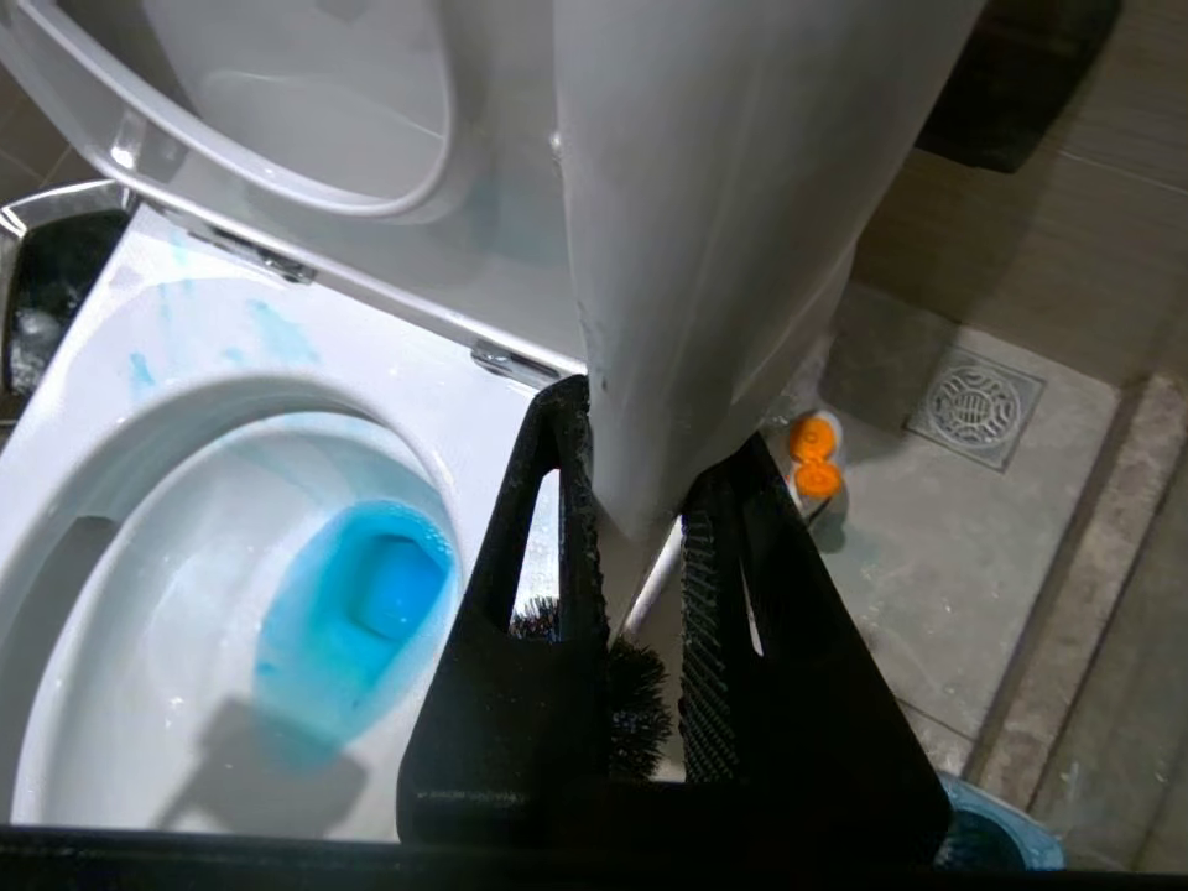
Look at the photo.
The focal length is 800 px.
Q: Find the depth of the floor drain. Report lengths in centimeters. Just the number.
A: 78.3
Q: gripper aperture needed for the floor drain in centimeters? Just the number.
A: 9.5
